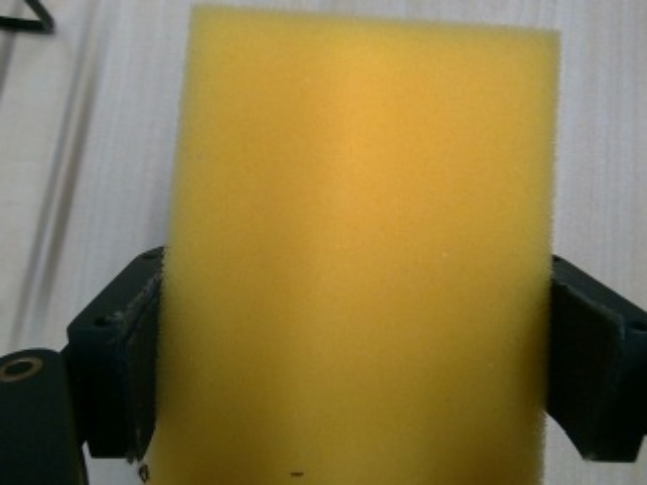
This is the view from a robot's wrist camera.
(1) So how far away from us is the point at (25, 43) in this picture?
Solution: 16.0 cm
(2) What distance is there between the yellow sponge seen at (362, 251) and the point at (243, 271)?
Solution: 2.0 cm
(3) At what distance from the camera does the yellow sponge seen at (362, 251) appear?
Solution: 7.4 cm
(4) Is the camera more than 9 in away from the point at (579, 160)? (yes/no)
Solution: no
